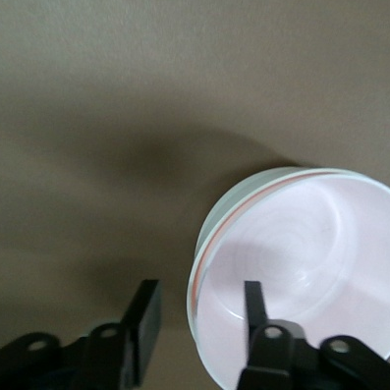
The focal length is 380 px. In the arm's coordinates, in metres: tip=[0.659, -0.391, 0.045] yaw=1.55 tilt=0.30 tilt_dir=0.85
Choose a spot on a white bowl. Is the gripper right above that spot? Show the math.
White bowl: at (232, 207)
Going straight down, the gripper lands at: (199, 297)
Error right in the image ~ 0.018 m
Error up in the image ~ 0.036 m
Image right, in the arm's axes = (cos(yaw), sin(yaw)) = (cos(1.55), sin(1.55)) = (0.021, 1.000)
Image up, in the arm's axes = (-sin(yaw), cos(yaw)) = (-1.000, 0.021)
Move = error right * image right + error up * image up = 0.018 * (0.021, 1.000) + 0.036 * (-1.000, 0.021) = (-0.036, 0.019) m
Goal = tip + move = (0.659, -0.391) + (-0.036, 0.019) = (0.623, -0.372) m
Distance to move = sqrt((-0.036)**2 + 0.019**2) = 0.041 m
Lined up (within 0.02 m)? 0.041 >= 0.02, so no
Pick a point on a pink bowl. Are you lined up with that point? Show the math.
Pink bowl: at (315, 277)
Going straight down, the gripper lands at: (199, 297)
Error right in the image ~ 0.076 m
Error up in the image ~ -0.027 m (measured parallel to the ground, though from here the point appears above the landing spot)
Image right, in the arm's axes = (cos(yaw), sin(yaw)) = (cos(1.55), sin(1.55)) = (0.021, 1.000)
Image up, in the arm's axes = (-sin(yaw), cos(yaw)) = (-1.000, 0.021)
Move = error right * image right + error up * image up = 0.076 * (0.021, 1.000) + (-0.027) * (-1.000, 0.021) = (0.029, 0.075) m
Goal = tip + move = (0.659, -0.391) + (0.029, 0.075) = (0.688, -0.316) m
Distance to move = sqrt(0.029**2 + 0.075**2) = 0.080 m
Lined up (within 0.02 m)? 0.080 >= 0.02, so no
